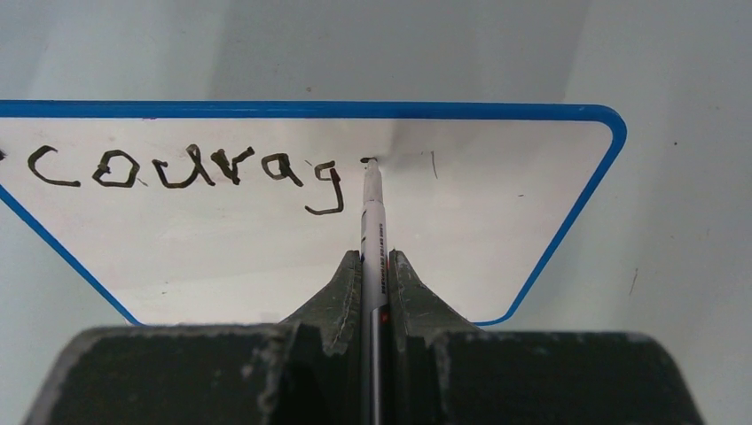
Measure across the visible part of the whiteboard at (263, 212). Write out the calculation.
True size ≈ 29.5 cm
Opposite edges: (16, 212), (576, 213)
Size in pixels = √((576 − 16)² + (213 − 212)²) = 560 px
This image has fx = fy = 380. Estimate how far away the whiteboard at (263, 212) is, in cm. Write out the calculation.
Depth = focal length × true size / size in pixels = 380 × 29.5 / 560 = 20.0 cm
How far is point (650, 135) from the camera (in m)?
0.341
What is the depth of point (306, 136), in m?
0.168
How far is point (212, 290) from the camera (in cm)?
25.6
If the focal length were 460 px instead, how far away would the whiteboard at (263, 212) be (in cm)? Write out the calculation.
Depth = focal length × true size / size in pixels = 460 × 29.5 / 560 = 24.2 cm
